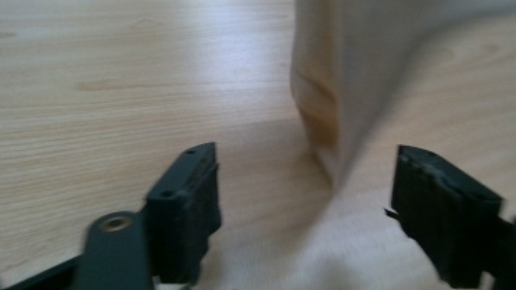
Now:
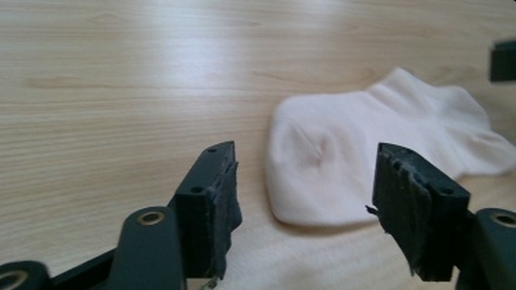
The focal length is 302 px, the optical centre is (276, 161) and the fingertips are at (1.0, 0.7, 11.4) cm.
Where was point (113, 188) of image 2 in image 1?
[148, 176]
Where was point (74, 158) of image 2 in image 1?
[115, 151]
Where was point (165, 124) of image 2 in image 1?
[196, 117]
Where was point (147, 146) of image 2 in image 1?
[179, 138]
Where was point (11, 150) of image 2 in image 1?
[65, 145]
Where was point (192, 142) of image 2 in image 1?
[219, 133]
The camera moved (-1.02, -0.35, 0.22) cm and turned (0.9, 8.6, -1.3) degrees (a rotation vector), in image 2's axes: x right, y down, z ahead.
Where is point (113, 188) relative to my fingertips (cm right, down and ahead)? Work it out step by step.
Match in image 1: (148, 176)
Lens distortion: small
Corrected for the turn = (148, 176) rotated by (-0.9, -8.6, 1.3) degrees = (90, 178)
Disparity in x = 90 - 113 = -23 px
Pixels from centre = 90 - 276 = -186 px
Depth = (focal length · move right - pixels from centre · move ahead) / disparity = (302 · (-1.02) - (-186) · 0.22) / (-23) = (-308.04 - (-40.92)) / (-23) = -267.12 / (-23) = 11.6 cm
Right of the camera = (x - centre x) · depth / focal length = (113 - 276) · 11.6 / 302 = -6.3 cm
Down from the camera = (y - centre y) · depth / focal length = (188 - 161) · 11.6 / 302 = 1.0 cm
Offset = (right, down, depth) - fingertips = (-6.3, 1.0, 11.6) - (1.0, 0.7, 11.4) = (-7.3, 0.3, 0.2) cm
Between the fingers? no
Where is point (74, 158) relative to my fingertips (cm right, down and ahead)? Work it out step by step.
Match in image 1: (115, 151)
Lens distortion: small
Corrected for the turn = (115, 151) rotated by (-0.9, -8.6, 1.3) degrees = (52, 150)
Disparity in x = 52 - 74 = -22 px
Pixels from centre = 52 - 276 = -224 px
Depth = (focal length · move right - pixels from centre · move ahead) / disparity = (302 · (-1.02) - (-224) · 0.22) / (-22) = (-308.04 - (-49.28)) / (-22) = -258.76 / (-22) = 11.8 cm
Right of the camera = (x - centre x) · depth / focal length = (74 - 276) · 11.8 / 302 = -7.9 cm
Down from the camera = (y - centre y) · depth / focal length = (158 - 161) · 11.8 / 302 = -0.1 cm
Offset = (right, down, depth) - fingertips = (-7.9, -0.1, 11.8) - (1.0, 0.7, 11.4) = (-8.9, -0.8, 0.4) cm
Between the fingers? no
